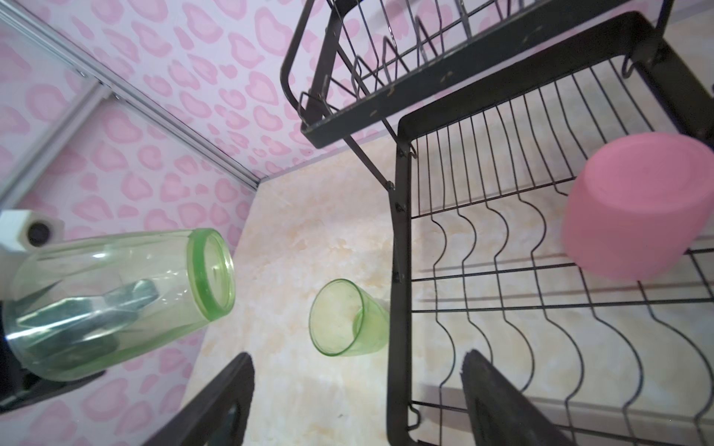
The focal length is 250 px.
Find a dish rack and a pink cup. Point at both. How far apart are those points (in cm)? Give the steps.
Dish rack: pixel (398, 270), depth: about 29.9 cm
Pink cup: pixel (636, 209), depth: about 15.6 cm
Offset in the image plane: about 13.9 cm
Depth offset = 29.9 - 15.6 = 14.3 cm
Straight-line distance = sqrt(offset in the image plane^2 + depth offset^2) = sqrt(13.9^2 + 14.3^2) = 19.9 cm
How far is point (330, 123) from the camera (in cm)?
17.3
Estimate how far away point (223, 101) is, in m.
0.578
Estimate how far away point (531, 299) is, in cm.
25.6
